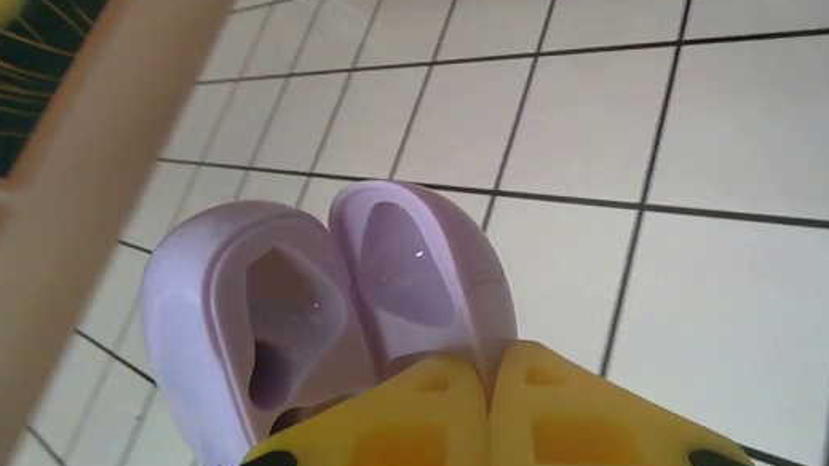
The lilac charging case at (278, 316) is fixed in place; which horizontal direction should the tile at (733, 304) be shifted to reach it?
left
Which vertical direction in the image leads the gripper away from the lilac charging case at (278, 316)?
down
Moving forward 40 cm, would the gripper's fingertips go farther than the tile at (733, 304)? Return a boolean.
true
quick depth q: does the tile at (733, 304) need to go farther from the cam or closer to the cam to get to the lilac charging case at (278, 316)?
closer
